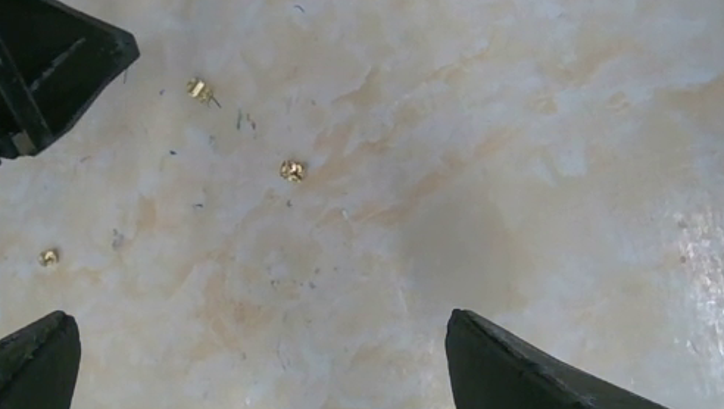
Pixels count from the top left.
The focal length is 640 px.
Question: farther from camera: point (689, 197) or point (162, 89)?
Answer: Point (162, 89)

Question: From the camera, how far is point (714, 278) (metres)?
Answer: Approximately 0.274 m

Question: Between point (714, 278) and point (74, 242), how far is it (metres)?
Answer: Approximately 0.328 m

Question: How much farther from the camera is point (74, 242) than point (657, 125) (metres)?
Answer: Approximately 0.082 m

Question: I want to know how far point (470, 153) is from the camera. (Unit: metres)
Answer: Approximately 0.303 m

